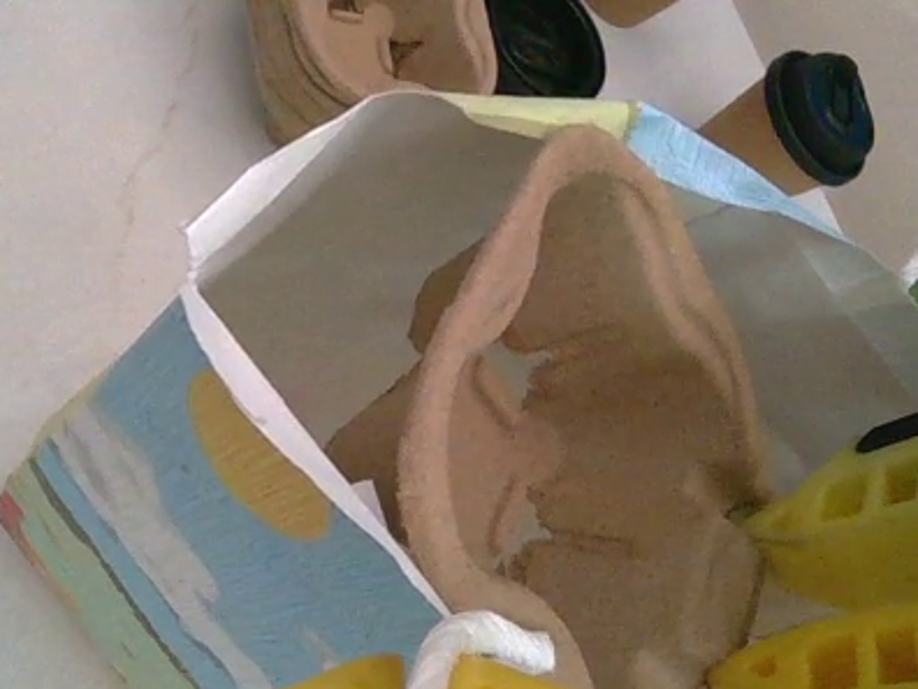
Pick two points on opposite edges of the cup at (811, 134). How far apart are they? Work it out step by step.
True span ≈ 7.9 cm
Edges: (763, 81), (851, 177)
Apparent span = √((851 − 763)² + (177 − 81)²) = 130 px
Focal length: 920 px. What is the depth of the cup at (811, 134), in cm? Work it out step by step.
Distance = focal length × true span ÷ apparent span = 920 × 7.9 ÷ 130 = 55.9 cm
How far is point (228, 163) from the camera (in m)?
0.432
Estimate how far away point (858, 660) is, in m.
0.159
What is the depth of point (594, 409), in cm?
20.8
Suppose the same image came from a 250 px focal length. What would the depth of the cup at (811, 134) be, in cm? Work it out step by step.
Distance = focal length × true span ÷ apparent span = 250 × 7.9 ÷ 130 = 15.2 cm
